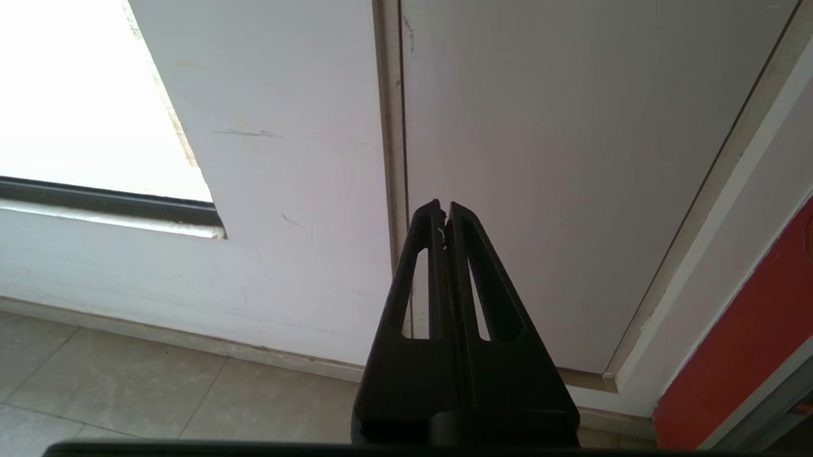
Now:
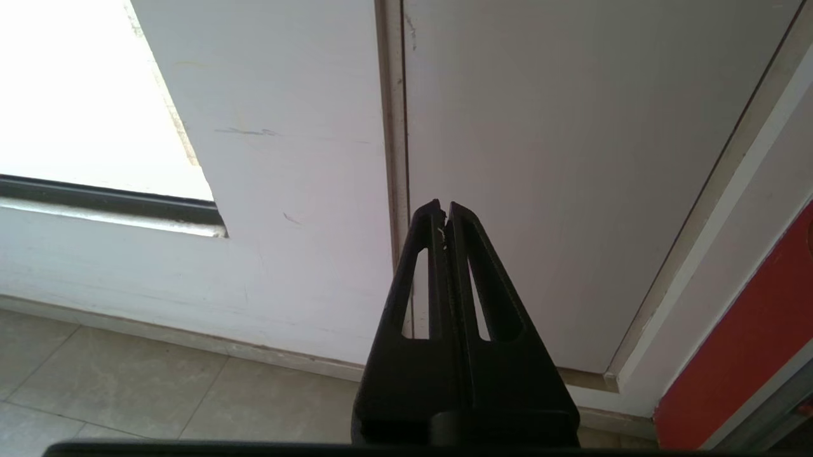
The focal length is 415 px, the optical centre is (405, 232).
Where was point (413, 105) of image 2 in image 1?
[411, 105]
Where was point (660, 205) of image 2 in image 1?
[658, 205]
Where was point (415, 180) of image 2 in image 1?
[414, 181]
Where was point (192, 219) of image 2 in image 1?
[191, 221]
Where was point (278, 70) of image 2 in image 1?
[276, 71]
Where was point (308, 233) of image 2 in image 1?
[307, 234]
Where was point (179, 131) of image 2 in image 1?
[178, 132]
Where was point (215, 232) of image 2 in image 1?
[213, 233]
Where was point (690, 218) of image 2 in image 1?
[688, 217]
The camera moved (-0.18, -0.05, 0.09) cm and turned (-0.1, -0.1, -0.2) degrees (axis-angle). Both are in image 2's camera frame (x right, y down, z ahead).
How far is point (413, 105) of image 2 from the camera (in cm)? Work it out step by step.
Match in image 1: (411, 105)
Lens distortion: small
Corrected for the turn = (411, 105) rotated by (0.1, 0.1, 0.2) degrees = (412, 104)
Parallax in x = 412 − 413 = -1 px, too small to triangulate
Depth ≈ 69.1 cm
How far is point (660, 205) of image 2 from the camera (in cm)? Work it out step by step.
Match in image 1: (658, 205)
Lens distortion: small
Corrected for the turn = (658, 205) rotated by (0.1, 0.1, 0.2) degrees = (659, 205)
Parallax in x = 659 − 660 = -1 px, too small to triangulate
Depth ≈ 70.3 cm
